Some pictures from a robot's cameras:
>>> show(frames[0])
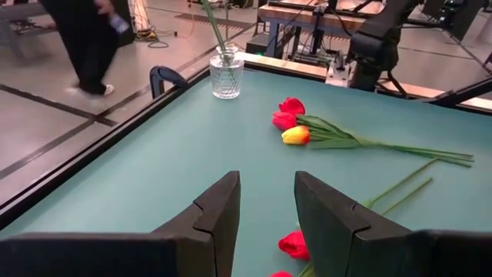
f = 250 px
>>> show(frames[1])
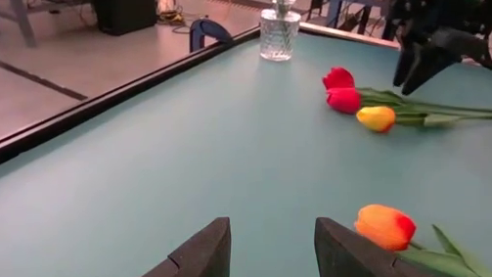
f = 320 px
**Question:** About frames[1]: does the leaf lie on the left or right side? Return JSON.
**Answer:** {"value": "right"}

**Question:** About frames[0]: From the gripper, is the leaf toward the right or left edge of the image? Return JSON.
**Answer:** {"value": "right"}

